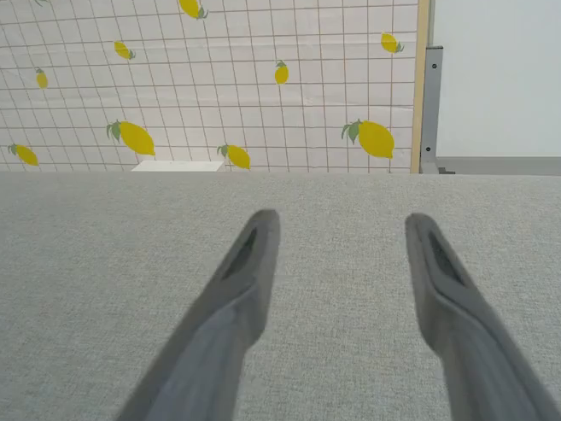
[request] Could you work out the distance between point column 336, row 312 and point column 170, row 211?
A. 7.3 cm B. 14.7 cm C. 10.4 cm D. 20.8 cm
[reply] D
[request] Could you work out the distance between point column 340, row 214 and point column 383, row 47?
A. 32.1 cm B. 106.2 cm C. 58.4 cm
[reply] C
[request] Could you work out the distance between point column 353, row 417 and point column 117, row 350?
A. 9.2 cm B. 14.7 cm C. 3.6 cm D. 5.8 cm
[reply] B
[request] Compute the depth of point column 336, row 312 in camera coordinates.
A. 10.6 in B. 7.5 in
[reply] A
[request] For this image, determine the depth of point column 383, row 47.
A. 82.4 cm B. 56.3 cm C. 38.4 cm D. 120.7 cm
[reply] A
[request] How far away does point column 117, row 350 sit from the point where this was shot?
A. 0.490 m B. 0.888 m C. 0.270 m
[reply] C
